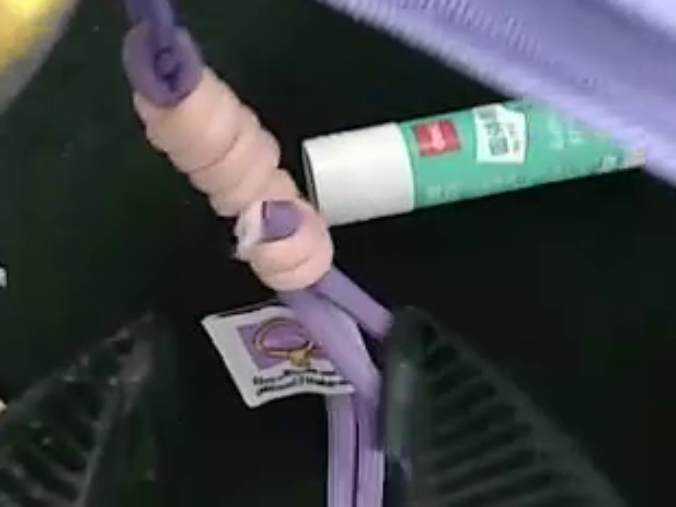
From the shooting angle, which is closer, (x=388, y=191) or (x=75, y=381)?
(x=75, y=381)

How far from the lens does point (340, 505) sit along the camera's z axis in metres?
0.220

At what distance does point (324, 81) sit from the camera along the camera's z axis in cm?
23.8

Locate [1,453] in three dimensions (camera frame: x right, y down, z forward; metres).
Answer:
(-0.035, 0.021, 0.102)

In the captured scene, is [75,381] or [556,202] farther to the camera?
[556,202]

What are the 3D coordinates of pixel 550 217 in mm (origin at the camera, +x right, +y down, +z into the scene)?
(50, -9, 239)

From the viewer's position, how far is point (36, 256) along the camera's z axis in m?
0.224

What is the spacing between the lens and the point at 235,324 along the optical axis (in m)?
0.221

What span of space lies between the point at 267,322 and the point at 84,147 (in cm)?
6.1

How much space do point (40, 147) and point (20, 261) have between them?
2.7 centimetres

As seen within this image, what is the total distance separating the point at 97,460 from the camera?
0.104 metres

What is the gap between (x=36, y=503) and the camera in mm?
96

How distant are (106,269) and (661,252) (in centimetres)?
13.0

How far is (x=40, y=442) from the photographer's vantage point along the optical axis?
10.5 cm

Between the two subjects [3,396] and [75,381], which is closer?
[75,381]

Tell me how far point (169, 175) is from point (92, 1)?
47mm

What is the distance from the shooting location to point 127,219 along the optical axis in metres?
0.228

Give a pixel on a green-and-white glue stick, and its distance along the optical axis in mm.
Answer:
[458,149], 223 mm
